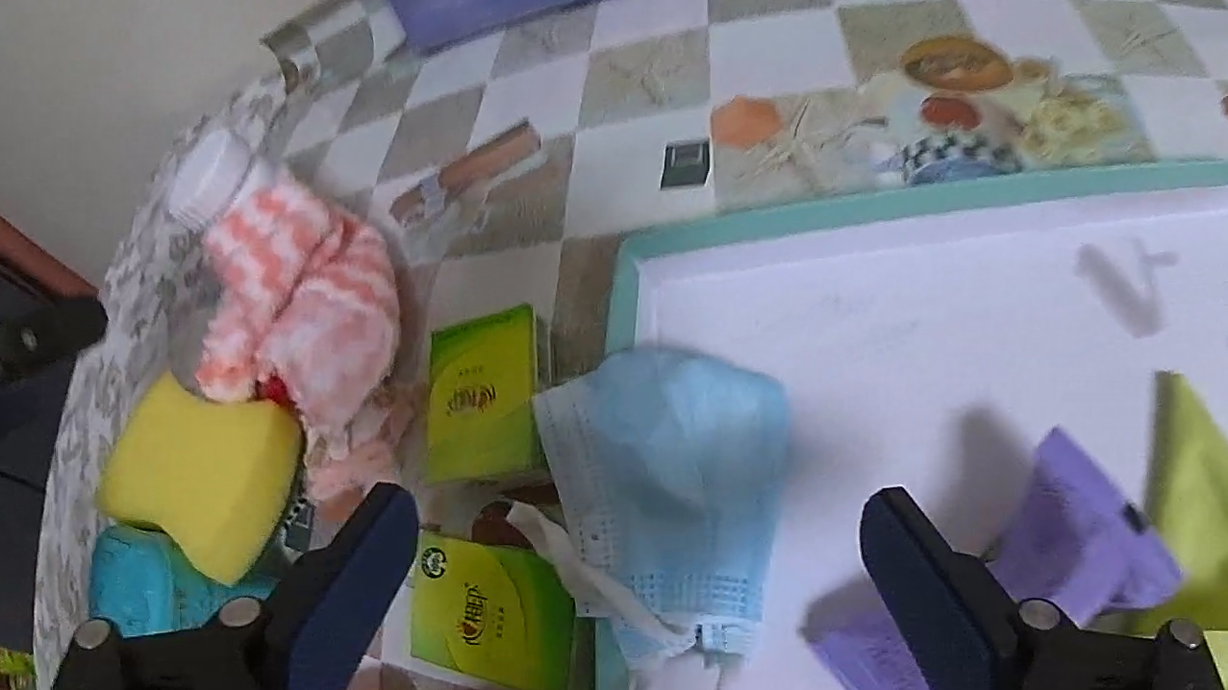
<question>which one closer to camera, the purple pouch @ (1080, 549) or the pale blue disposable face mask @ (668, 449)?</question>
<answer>the purple pouch</answer>
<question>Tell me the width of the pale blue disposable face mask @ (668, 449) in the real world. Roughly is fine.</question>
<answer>6 centimeters</answer>
